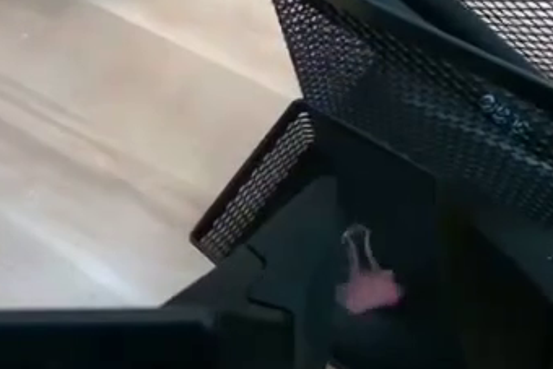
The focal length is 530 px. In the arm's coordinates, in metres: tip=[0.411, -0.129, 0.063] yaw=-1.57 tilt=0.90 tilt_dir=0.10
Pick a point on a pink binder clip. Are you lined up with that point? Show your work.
Pink binder clip: at (366, 270)
Where the gripper would land if it went straight down: (405, 274)
Error right in the picture ≈ -0.012 m
Error up in the picture ≈ 0.002 m
Picture right, in the arm's axes = (cos(yaw), sin(yaw)) = (cos(-1.57), sin(-1.57)) = (0.001, -1.000)
Picture up, in the arm's axes = (-sin(yaw), cos(yaw)) = (1.000, 0.001)
Move = error right × picture right + error up × picture up = -0.012 × (0.001, -1.000) + 0.002 × (1.000, 0.001) = (0.002, 0.012) m
Target = tip + move = (0.411, -0.129) + (0.002, 0.012) = (0.413, -0.117) m
Distance to move = √(0.002² + 0.012²) = 0.012 m
Lined up (within 0.02 m)? 0.012 < 0.02, so yes
